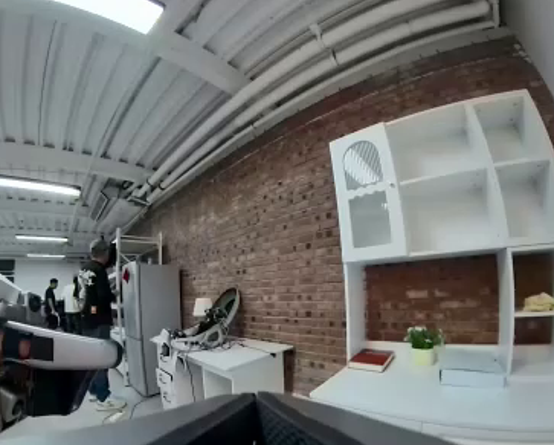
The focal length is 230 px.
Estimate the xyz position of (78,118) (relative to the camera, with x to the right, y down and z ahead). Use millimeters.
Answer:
(-2020, -1226, 1951)

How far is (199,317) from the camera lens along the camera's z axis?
195.5 cm

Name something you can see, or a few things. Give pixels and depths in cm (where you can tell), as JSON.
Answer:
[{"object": "cabinet door", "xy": [365, 196], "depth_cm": 110.1}, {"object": "white hutch", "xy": [479, 170]}, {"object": "brick wall", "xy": [252, 225], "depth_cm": 199.9}, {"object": "white table", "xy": [496, 406]}]

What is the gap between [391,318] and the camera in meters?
1.160

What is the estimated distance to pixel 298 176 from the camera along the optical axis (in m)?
1.786

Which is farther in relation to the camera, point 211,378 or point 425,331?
point 211,378

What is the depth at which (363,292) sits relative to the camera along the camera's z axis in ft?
4.240

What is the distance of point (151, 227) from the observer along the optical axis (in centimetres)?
352.2

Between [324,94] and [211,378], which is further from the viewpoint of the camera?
[324,94]

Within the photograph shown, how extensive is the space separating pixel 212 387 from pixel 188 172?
2.205 m

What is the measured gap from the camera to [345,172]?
46.73 inches

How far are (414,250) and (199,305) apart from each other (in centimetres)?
182.4

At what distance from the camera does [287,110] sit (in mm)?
1931

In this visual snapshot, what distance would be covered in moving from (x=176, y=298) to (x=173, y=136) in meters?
1.915

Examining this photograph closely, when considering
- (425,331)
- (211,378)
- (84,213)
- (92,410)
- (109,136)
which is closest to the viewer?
(425,331)

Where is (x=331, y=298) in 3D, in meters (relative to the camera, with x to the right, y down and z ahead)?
(0.363, 0.480, 1.416)

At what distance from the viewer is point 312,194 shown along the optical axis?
66.08 inches

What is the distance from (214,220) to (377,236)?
1747 millimetres
